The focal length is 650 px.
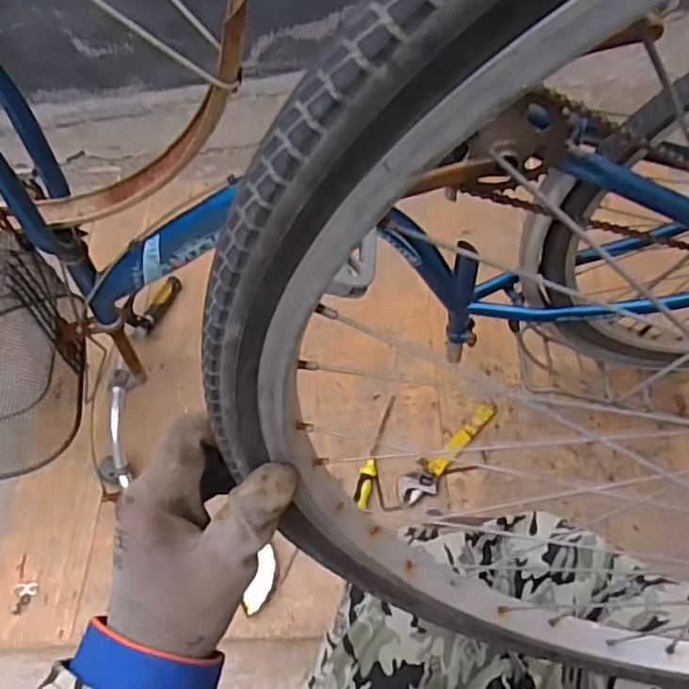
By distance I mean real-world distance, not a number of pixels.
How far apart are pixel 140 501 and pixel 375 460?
0.803 m

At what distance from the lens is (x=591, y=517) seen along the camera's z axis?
40.16 inches

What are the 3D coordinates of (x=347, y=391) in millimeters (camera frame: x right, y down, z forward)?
(6, 85, 1184)

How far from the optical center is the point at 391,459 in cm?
110.6

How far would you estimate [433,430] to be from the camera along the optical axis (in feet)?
3.733

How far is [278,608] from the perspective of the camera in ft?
3.231

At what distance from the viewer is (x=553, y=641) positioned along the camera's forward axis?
0.480m

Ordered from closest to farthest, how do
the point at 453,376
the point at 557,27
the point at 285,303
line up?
the point at 557,27, the point at 285,303, the point at 453,376

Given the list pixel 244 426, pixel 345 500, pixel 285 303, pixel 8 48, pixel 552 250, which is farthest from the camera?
pixel 8 48

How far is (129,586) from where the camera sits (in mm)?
312

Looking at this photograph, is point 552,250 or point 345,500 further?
point 552,250

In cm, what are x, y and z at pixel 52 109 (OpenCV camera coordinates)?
(-71.1, -57.2, 158.3)

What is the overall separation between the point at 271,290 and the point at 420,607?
321mm

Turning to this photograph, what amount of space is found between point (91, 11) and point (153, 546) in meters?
1.520

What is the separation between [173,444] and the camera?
32.4 centimetres

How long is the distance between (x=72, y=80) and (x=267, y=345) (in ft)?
5.182

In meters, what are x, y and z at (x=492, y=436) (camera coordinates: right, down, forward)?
(0.258, 0.160, 1.130)

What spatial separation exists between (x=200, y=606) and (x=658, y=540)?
2.956 ft

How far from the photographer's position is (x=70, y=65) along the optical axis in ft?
5.027

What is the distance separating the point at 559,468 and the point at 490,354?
239 mm

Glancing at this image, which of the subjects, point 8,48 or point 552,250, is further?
point 8,48

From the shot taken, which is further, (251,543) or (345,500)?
(345,500)

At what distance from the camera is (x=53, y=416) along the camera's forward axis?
1.153 metres
